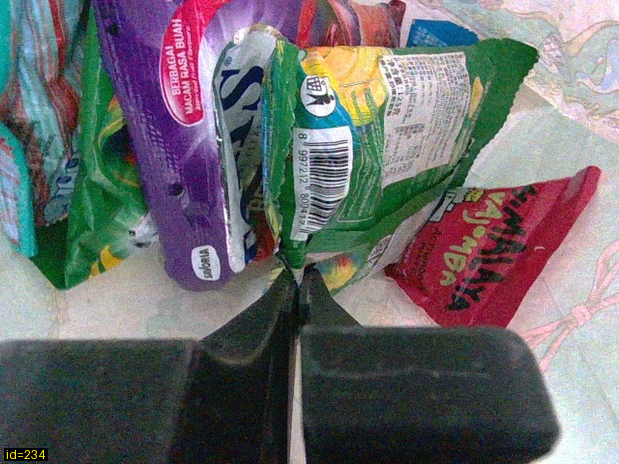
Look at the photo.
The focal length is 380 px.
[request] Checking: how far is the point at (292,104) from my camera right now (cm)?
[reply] 10.4
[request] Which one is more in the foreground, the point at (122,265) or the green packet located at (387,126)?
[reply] green packet located at (387,126)
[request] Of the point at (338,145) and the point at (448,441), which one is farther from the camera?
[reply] point at (338,145)
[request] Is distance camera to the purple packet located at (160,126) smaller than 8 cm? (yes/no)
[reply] no
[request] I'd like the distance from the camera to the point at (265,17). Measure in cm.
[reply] 11.5
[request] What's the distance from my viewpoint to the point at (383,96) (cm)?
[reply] 11.4
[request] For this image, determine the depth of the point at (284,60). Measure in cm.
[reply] 10.0
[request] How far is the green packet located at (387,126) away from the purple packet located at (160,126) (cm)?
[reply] 7.3
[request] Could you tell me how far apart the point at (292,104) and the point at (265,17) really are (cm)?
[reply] 3.3
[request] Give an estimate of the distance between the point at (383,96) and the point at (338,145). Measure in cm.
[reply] 2.2
